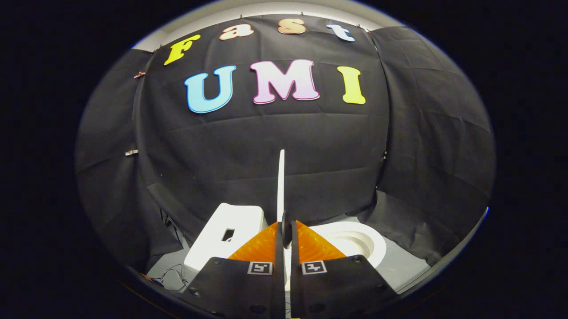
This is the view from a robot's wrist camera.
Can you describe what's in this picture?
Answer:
A fisheye view shows a gripper with orange fingers in front of a white stool-like object and a round white item, with black cloth behind them carrying colorful letters that spell "Fast UMI".
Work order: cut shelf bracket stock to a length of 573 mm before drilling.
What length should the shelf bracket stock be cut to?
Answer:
The stock should be cut to 573 mm.
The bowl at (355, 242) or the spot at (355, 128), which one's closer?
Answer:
the bowl at (355, 242)
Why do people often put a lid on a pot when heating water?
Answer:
A lid keeps heat and steam in, so the water boils faster.
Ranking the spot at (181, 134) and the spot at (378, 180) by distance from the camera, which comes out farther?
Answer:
the spot at (378, 180)
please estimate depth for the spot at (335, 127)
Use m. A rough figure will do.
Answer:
0.81 m
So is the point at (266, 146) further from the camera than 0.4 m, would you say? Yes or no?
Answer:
yes
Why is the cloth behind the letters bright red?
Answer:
It isn't red; the cloth is black.
